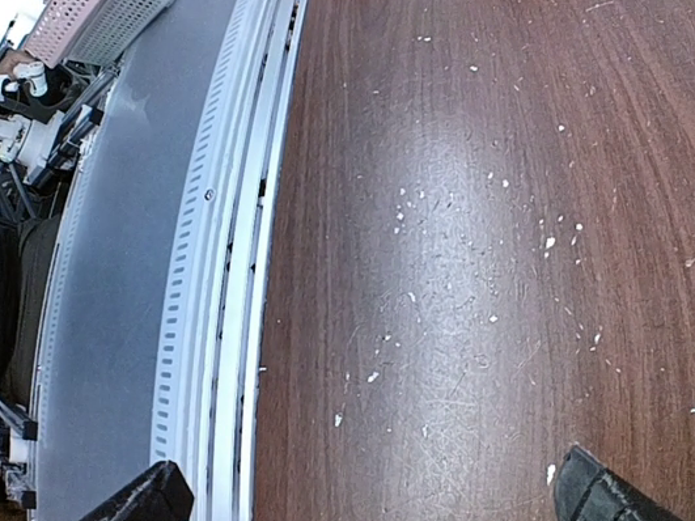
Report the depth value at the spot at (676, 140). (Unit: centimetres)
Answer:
16.2 cm.
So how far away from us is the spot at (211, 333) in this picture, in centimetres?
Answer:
32.0 cm.
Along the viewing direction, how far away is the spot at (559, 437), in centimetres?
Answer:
16.4 cm.
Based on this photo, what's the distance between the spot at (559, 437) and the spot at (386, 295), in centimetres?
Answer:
11.6 cm.
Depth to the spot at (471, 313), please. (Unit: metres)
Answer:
0.206 m.
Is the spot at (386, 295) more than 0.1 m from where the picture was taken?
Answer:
Yes.
